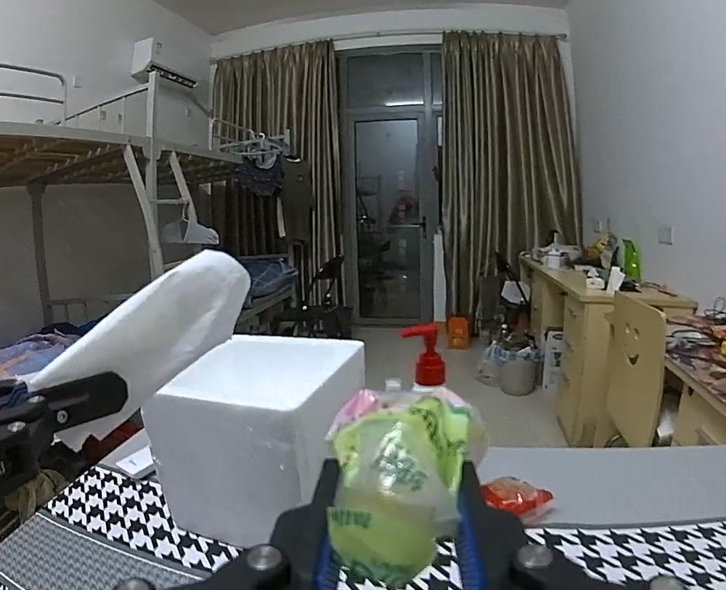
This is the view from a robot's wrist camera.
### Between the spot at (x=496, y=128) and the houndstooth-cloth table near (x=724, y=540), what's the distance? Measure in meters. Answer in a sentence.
The 3D distance between the spot at (x=496, y=128) and the houndstooth-cloth table near (x=724, y=540) comes to 3.75 metres.

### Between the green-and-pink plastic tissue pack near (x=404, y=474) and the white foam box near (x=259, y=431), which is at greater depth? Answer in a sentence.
As for the green-and-pink plastic tissue pack near (x=404, y=474) and the white foam box near (x=259, y=431), the farther away is the white foam box.

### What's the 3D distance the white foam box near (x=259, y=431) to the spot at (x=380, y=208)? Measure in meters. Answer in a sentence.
From the white foam box near (x=259, y=431) to the spot at (x=380, y=208) it is 3.85 metres.

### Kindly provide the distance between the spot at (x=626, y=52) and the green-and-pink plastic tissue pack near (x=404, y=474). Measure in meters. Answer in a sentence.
The real-world distance between the spot at (x=626, y=52) and the green-and-pink plastic tissue pack near (x=404, y=474) is approximately 3.05 metres.

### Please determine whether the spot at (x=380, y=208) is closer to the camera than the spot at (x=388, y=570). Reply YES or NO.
NO

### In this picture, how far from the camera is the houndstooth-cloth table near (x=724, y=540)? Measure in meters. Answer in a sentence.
The camera sees the houndstooth-cloth table near (x=724, y=540) at a depth of 0.29 metres.

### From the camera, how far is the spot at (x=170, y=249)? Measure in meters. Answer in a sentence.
Looking through the camera, the spot at (x=170, y=249) is about 2.32 metres away.

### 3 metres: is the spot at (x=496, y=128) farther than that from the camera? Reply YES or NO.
YES

